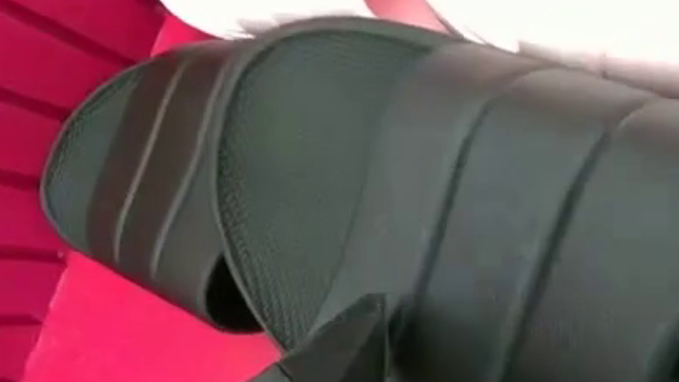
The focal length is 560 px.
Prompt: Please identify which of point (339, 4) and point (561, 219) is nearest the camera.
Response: Point (561, 219).

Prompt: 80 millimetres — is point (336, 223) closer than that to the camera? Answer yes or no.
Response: No.

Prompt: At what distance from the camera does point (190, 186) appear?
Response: 167 millimetres.

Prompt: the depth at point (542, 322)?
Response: 82 millimetres.

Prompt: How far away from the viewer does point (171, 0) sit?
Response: 217 millimetres.

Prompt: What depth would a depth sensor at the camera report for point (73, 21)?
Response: 227 millimetres.

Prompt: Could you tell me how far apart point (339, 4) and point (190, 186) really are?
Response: 69 millimetres.

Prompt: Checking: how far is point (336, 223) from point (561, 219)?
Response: 62 millimetres.

